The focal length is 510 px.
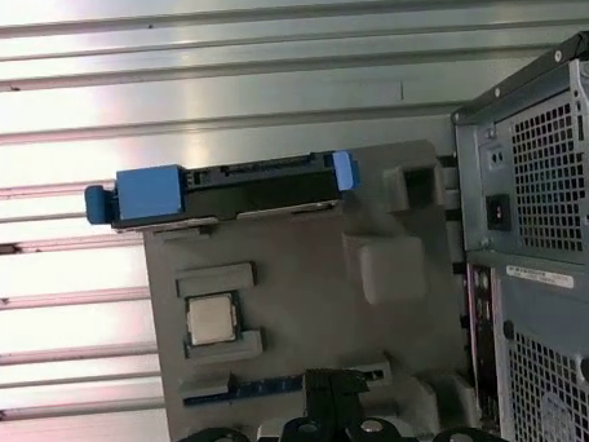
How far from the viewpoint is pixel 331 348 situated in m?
0.371

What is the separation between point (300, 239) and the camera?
37.0cm

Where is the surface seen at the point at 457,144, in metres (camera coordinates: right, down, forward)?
(0.119, -0.056, 0.371)

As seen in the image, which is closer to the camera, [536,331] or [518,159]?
[536,331]

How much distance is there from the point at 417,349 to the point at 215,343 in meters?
0.145

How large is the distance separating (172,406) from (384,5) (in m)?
0.334

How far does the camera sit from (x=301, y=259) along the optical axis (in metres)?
0.370

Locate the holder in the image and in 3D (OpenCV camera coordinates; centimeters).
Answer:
[301,279], at (0.5, 4.2, 37.0)

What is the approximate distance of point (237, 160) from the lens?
1.239 feet

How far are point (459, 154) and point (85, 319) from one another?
29.8 centimetres

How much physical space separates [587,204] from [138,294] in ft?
0.965

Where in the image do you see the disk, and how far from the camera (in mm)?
(230, 180), 222 mm

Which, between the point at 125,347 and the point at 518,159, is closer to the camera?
the point at 518,159

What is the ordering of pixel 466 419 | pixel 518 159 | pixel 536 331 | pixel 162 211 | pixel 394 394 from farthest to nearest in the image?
pixel 394 394, pixel 466 419, pixel 518 159, pixel 536 331, pixel 162 211

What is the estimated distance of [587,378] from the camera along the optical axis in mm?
226

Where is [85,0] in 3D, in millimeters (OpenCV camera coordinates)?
(-157, -166, 376)

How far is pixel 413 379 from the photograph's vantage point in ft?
1.211

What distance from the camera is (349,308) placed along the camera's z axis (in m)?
0.372

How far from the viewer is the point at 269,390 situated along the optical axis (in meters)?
0.351
